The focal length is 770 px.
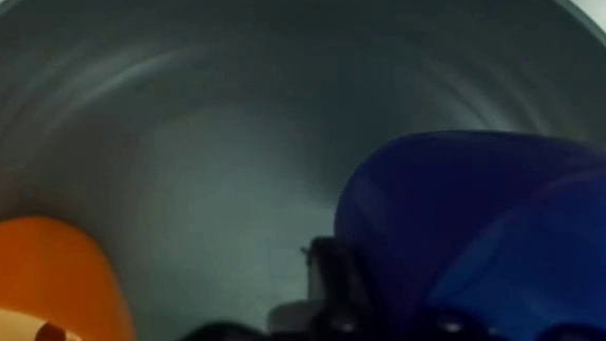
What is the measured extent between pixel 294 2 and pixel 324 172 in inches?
2.27

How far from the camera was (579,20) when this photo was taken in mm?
210

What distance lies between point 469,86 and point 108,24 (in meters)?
0.110

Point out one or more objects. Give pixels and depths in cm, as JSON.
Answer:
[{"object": "tray", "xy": [203, 86], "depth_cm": 23.6}]

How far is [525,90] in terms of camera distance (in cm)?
24.0

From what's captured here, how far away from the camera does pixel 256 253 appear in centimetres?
25.8

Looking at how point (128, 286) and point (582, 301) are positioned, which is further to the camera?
point (128, 286)

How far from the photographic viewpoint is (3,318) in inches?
9.25

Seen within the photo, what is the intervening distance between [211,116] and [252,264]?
0.054 meters

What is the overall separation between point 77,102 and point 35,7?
0.134ft

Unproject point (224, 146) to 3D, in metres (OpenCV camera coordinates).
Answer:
(-0.025, -0.008, 0.244)

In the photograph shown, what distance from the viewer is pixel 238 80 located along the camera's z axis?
0.237m

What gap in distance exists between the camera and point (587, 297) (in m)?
0.193

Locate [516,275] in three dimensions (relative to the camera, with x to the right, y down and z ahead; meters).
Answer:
(0.054, 0.027, 0.204)

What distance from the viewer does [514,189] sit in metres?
0.146

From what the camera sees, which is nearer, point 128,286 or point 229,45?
point 229,45

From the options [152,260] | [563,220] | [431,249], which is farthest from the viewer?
[152,260]

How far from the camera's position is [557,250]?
196 millimetres
